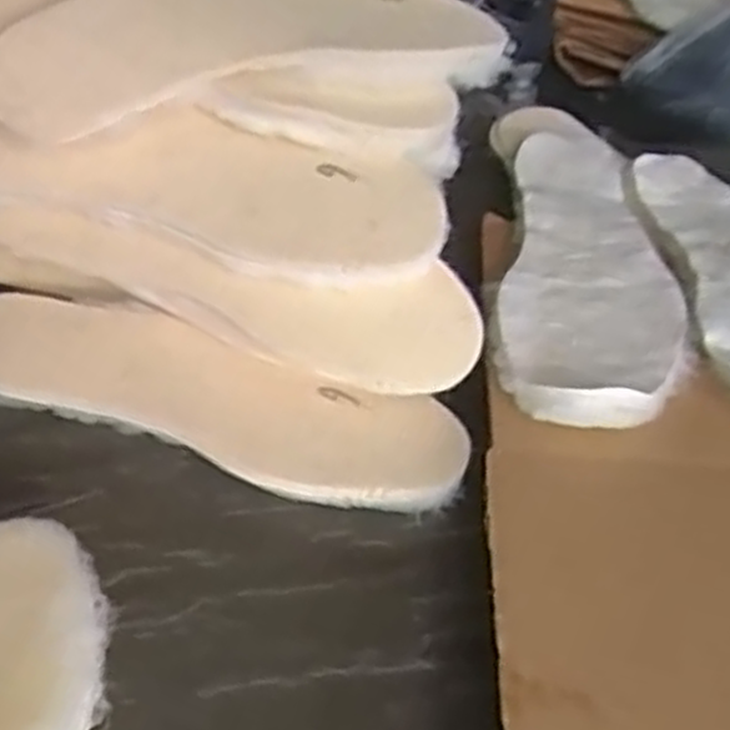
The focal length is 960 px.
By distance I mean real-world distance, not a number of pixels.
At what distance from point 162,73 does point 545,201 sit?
262mm

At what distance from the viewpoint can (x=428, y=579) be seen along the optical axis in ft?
1.443

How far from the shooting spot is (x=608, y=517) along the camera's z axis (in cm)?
42.5

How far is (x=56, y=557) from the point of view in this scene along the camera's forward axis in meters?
0.399

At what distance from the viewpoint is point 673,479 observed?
44.7 centimetres

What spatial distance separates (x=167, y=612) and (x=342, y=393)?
14.2 centimetres

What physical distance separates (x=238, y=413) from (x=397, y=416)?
8.0 centimetres

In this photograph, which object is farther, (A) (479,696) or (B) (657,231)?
(B) (657,231)

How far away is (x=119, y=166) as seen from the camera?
474 millimetres

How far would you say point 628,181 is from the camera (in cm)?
63.8

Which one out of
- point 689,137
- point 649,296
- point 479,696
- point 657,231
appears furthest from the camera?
point 689,137

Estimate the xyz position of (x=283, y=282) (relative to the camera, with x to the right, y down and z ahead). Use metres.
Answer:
(-0.040, -0.040, 0.468)

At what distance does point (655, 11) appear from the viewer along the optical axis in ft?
2.607

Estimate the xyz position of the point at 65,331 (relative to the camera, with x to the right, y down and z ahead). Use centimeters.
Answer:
(-16.0, -1.8, 50.3)

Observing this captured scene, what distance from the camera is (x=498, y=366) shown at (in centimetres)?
49.5

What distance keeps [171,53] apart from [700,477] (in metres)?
0.323

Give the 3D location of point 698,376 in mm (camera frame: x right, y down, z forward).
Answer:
(167, 6, 491)

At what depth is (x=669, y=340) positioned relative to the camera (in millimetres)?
495

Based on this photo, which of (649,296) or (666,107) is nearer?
(649,296)

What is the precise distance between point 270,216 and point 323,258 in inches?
1.36

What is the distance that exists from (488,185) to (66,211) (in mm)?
297

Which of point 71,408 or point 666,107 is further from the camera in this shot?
point 666,107

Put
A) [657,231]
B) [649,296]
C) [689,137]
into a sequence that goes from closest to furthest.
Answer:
1. [649,296]
2. [657,231]
3. [689,137]
